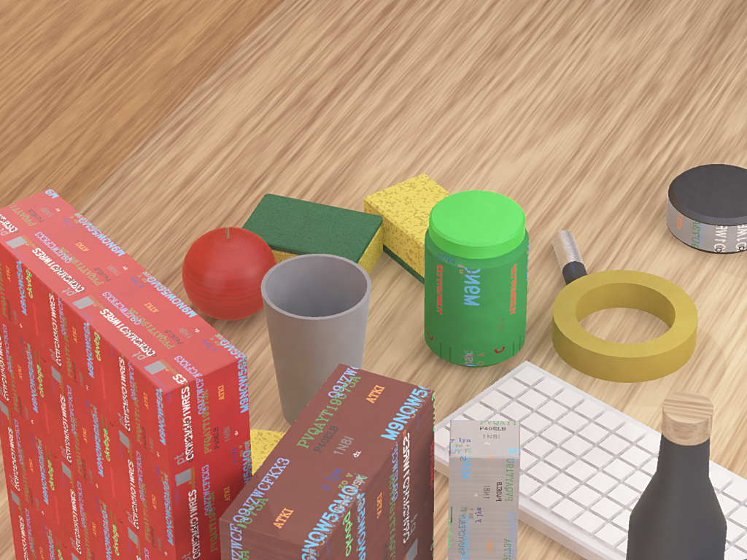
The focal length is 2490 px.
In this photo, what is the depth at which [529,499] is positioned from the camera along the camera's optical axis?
1.730 meters

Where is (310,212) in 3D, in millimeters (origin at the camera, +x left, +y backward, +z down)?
(50, -1975, -54)

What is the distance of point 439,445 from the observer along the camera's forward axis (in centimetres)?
177.4

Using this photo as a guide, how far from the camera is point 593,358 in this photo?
1.850 meters

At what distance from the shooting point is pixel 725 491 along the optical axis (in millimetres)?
1731

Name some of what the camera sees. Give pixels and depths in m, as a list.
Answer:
- cup [314, 323]: 1.736 m
- jar [475, 278]: 1.814 m

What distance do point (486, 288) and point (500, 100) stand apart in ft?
1.269

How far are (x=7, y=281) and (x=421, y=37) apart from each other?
81.5 centimetres

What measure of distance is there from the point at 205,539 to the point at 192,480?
0.162 feet

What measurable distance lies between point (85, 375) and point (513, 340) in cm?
47.7

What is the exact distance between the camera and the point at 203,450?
143.4cm

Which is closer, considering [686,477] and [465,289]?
[686,477]

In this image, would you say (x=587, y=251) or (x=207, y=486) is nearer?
(x=207, y=486)

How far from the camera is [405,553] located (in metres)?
1.540

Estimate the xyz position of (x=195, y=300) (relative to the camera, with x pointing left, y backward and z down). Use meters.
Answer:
(0.135, -1.895, 0.015)

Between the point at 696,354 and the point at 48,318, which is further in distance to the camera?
the point at 696,354

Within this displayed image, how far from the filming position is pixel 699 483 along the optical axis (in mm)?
1487

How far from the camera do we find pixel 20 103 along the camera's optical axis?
191.8cm
